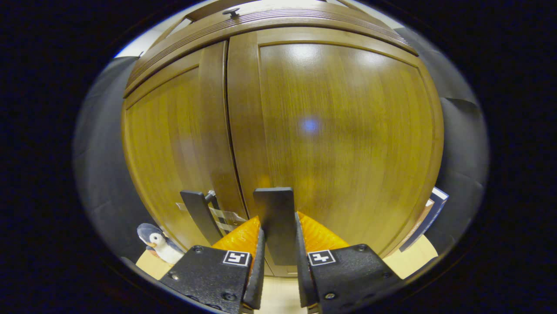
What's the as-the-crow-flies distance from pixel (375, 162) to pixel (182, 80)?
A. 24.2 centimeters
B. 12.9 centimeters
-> A. 24.2 centimeters
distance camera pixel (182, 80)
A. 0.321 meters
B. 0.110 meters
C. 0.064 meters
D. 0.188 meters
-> B. 0.110 meters
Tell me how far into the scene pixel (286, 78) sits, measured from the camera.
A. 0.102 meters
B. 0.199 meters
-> A. 0.102 meters
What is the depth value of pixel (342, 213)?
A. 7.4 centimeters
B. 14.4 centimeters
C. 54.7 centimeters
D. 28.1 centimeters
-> B. 14.4 centimeters
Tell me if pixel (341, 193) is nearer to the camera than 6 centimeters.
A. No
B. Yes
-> A. No
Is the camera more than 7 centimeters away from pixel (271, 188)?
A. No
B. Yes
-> B. Yes
